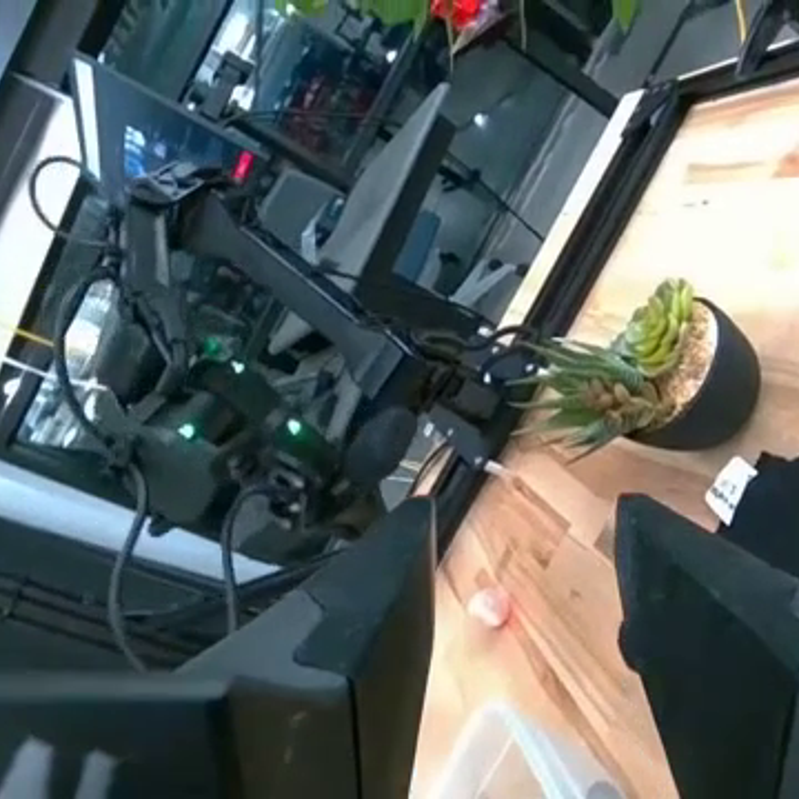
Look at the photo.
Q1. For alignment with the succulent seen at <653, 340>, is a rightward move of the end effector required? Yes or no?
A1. yes

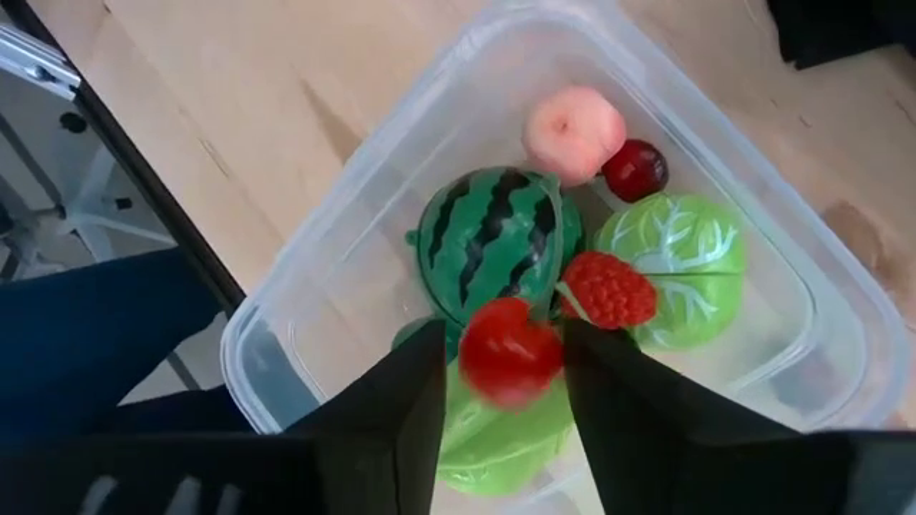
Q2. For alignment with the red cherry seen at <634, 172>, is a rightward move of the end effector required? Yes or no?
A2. yes

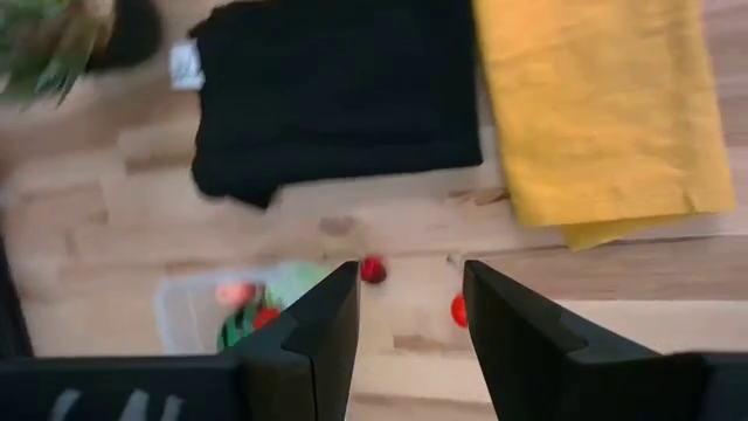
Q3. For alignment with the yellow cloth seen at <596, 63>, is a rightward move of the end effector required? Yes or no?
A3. yes

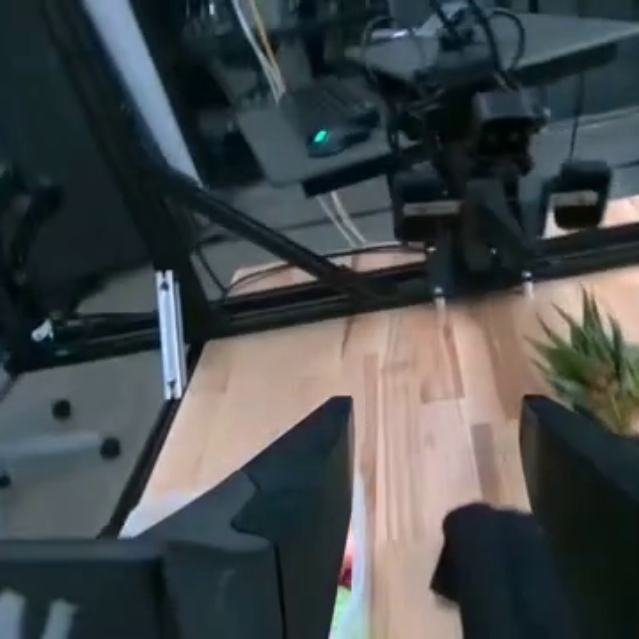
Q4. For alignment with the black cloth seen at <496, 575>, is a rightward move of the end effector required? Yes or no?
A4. yes

